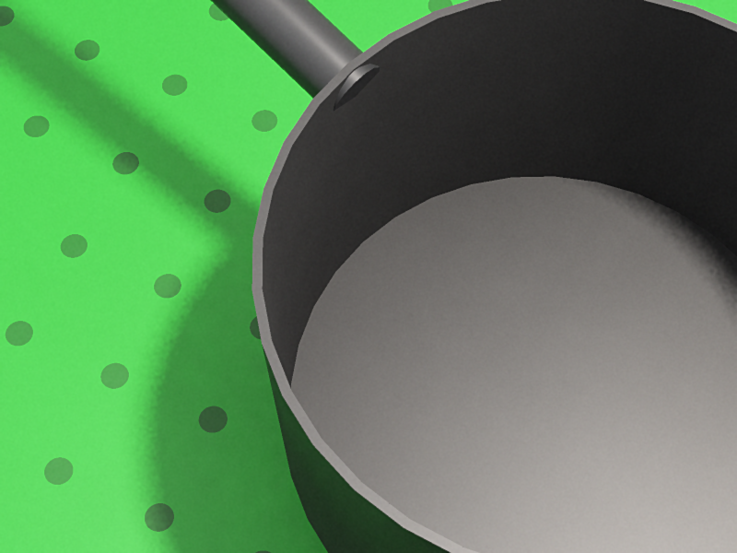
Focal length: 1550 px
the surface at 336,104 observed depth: 0.494 m
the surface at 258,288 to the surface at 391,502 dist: 0.121 m
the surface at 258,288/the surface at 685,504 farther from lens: The surface at 685,504
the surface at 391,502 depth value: 0.542 m
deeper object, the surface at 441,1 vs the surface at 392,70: The surface at 441,1
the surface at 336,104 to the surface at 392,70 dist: 0.028 m
